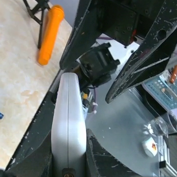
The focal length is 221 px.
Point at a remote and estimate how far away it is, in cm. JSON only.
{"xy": [68, 110], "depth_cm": 11.7}
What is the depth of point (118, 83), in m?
0.216
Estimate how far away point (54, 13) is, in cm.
62.6
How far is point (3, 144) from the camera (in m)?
0.404
